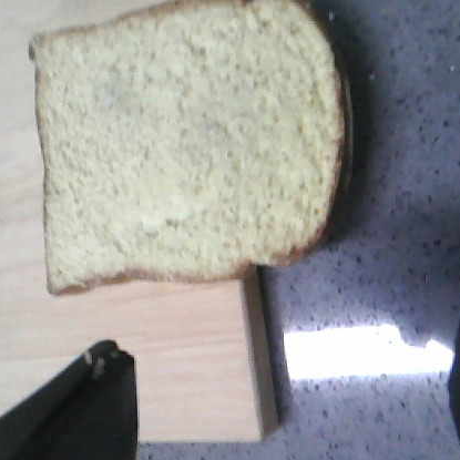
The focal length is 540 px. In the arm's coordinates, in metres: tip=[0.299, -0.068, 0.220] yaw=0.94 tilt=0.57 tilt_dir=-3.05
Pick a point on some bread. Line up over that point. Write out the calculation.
Bread: pixel (191, 122)
Where the gripper would land: (399, 319)
Offset right in the image: about -0.073 m
Offset up in the image: about 0.081 m
Image right, in the arm's axes = (cos(yaw), sin(yaw)) = (cos(0.94), sin(0.94)) = (0.590, 0.808)
Image up, in the arm's axes = (-sin(yaw), cos(yaw)) = (-0.808, 0.590)
Move = offset right * image right + offset up * image up = -0.073 * (0.590, 0.808) + 0.081 * (-0.808, 0.590) = (-0.109, -0.011) m
New position = tip + move = (0.299, -0.068) + (-0.109, -0.011) = (0.190, -0.079) m
Distance to move = sqrt((-0.109)^2 + (-0.011)^2) = 0.110 m
Already lined up (within 0.02 m)? 0.110 >= 0.02, so no
